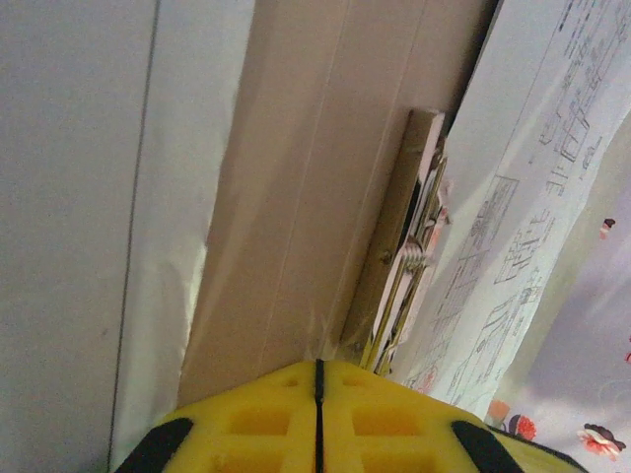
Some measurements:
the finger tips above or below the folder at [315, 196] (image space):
Below
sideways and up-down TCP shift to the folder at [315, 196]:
Left 1 mm, up 45 mm
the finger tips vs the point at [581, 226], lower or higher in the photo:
Lower
